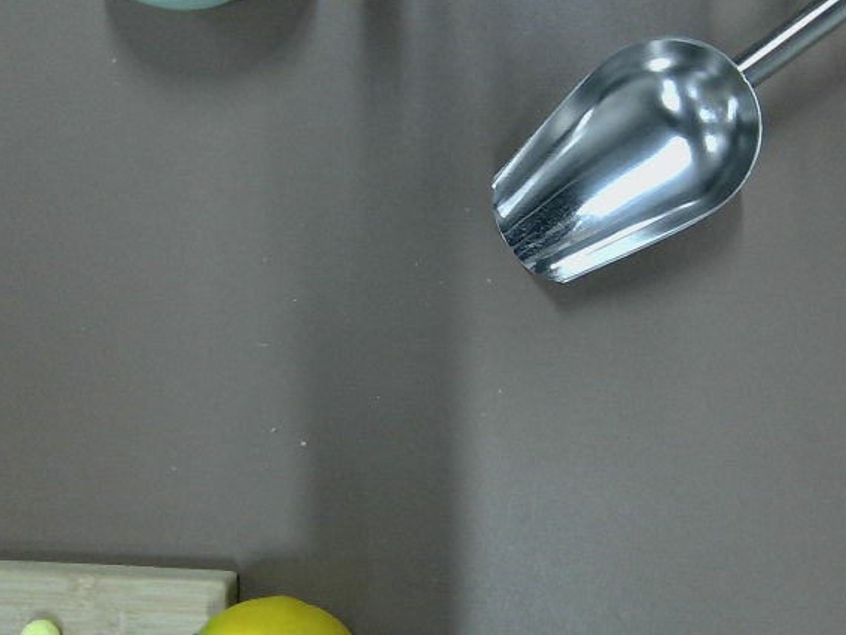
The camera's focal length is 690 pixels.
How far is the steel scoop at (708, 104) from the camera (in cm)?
36.2
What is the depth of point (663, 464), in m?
0.384
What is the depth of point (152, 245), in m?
0.432
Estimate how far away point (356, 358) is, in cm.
41.1
